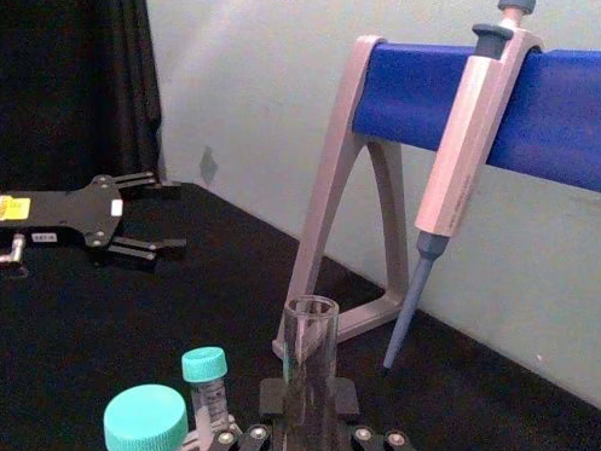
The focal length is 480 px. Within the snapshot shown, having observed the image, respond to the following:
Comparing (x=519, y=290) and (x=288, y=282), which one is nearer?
(x=519, y=290)

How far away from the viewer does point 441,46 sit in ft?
1.065

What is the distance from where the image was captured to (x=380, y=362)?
1.414 feet

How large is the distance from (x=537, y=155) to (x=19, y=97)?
87.1 centimetres

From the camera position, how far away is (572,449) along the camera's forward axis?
34.2 cm

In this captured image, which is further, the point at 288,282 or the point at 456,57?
the point at 288,282

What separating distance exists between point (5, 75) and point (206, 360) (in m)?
0.816

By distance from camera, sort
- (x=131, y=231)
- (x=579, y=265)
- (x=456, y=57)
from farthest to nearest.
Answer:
(x=131, y=231) → (x=579, y=265) → (x=456, y=57)

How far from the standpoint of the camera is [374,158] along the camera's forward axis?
0.428 meters

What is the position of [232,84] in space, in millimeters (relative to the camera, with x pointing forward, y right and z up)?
(736, -104, 217)

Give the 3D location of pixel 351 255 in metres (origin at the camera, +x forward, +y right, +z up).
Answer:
(0.599, 0.063, -0.038)

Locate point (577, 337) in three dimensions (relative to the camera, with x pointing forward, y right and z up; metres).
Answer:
(0.393, 0.227, -0.093)

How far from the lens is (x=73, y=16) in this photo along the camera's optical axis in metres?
0.857

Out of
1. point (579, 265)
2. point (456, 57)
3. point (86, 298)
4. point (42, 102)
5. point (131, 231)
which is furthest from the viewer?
point (42, 102)

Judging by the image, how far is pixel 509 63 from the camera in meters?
0.261

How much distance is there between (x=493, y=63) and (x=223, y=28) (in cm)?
55.5

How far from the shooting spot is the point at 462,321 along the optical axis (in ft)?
1.574

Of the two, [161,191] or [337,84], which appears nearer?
[161,191]

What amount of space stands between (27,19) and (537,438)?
946 millimetres

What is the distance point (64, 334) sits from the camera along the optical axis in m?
0.448

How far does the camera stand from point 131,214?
0.767 metres

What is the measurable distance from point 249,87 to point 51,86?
0.419m

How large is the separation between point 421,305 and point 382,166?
178mm
